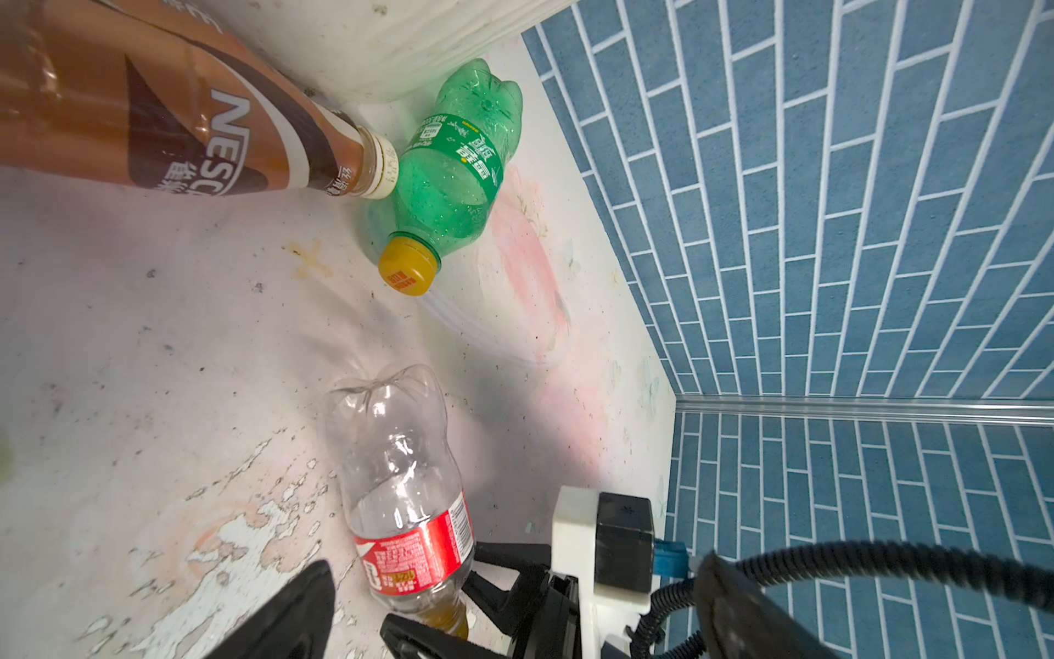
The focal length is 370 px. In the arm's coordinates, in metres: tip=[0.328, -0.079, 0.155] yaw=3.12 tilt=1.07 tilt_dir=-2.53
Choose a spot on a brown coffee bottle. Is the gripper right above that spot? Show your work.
Brown coffee bottle: at (171, 124)
Spot straight below the gripper: (255, 492)
Gap right in the picture ≈ -0.049 m
Gap up in the picture ≈ 0.120 m
Picture right, in the arm's axes = (cos(yaw), sin(yaw)) = (cos(3.12), sin(3.12)) = (-1.000, 0.022)
Picture up, in the arm's axes = (-sin(yaw), cos(yaw)) = (-0.022, -1.000)
Move = gap right × picture right + gap up × picture up = -0.049 × (-1.000, 0.022) + 0.120 × (-0.022, -1.000) = (0.046, -0.121) m
New position = tip + move = (0.328, -0.079) + (0.046, -0.121) = (0.374, -0.200) m
Distance to move = √(0.046² + (-0.121)²) = 0.129 m
Lined up (within 0.02 m)? 0.129 ≥ 0.02, so no
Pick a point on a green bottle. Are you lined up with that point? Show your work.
Green bottle: at (457, 171)
Spot straight below the gripper: (255, 492)
Gap right in the picture ≈ 0.070 m
Gap up in the picture ≈ 0.161 m
Picture right, in the arm's axes = (cos(yaw), sin(yaw)) = (cos(3.12), sin(3.12)) = (-1.000, 0.022)
Picture up, in the arm's axes = (-sin(yaw), cos(yaw)) = (-0.022, -1.000)
Move = gap right × picture right + gap up × picture up = 0.070 × (-1.000, 0.022) + 0.161 × (-0.022, -1.000) = (-0.074, -0.159) m
New position = tip + move = (0.328, -0.079) + (-0.074, -0.159) = (0.254, -0.238) m
Distance to move = √((-0.074)² + (-0.159)²) = 0.175 m
Lined up (within 0.02 m)? 0.175 ≥ 0.02, so no
